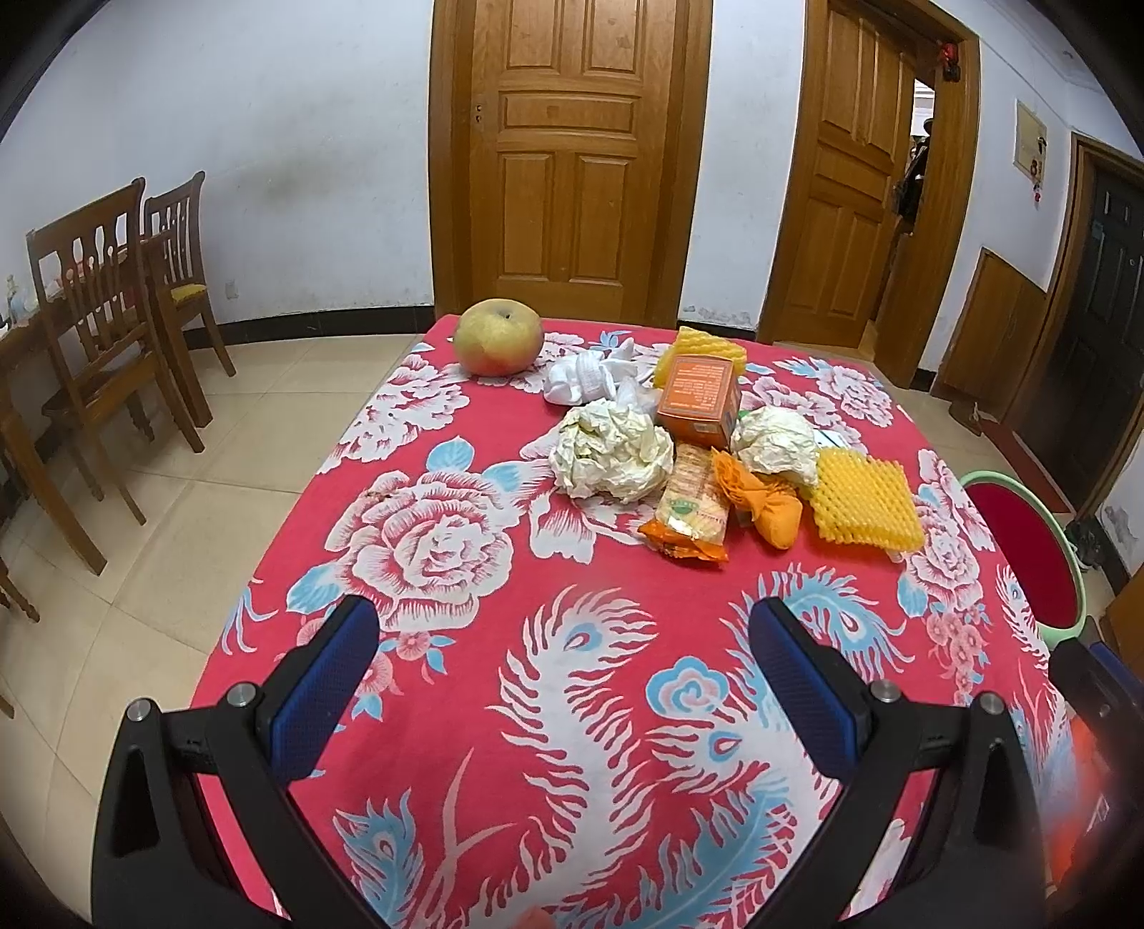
> Please work out how wide the apple at (498, 336) is.
roughly 7.5 cm
> Camera distance of the orange box at (701, 398)?
roughly 27.1 cm
> Distance from the apple at (498, 336) to the orange box at (701, 398)?
roughly 16.4 cm
> I'd like the distance from the camera to the red floral cloth at (565, 730).
roughly 15.9 cm
